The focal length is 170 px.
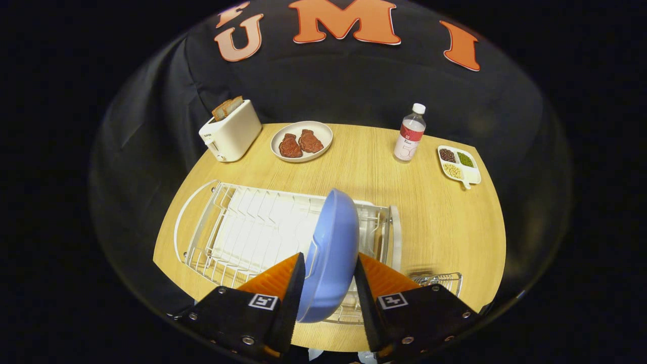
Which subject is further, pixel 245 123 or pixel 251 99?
pixel 251 99

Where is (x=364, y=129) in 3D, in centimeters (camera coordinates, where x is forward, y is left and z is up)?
(50.6, -11.7, 22.5)

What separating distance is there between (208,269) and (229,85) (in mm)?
793

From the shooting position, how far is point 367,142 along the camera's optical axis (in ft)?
1.53

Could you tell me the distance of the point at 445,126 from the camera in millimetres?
456

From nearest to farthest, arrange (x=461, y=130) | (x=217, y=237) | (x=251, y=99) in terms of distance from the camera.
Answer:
1. (x=217, y=237)
2. (x=461, y=130)
3. (x=251, y=99)

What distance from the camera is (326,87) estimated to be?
46.6 cm

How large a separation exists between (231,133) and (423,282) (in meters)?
0.62

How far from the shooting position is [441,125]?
46.3cm

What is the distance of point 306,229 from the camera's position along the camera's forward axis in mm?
327

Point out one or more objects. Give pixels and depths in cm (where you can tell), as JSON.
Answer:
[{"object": "counter", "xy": [440, 223], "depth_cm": 31.0}, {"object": "white wire dish rack", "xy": [243, 227]}]

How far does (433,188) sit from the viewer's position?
35.8cm

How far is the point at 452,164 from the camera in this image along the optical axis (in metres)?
0.38

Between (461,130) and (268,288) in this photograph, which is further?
(461,130)

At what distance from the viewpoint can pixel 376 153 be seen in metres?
0.44

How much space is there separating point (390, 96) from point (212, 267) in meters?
0.76

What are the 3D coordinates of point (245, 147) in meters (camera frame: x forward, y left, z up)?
(0.475, 0.270, 0.152)

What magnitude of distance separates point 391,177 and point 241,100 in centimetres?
53.0
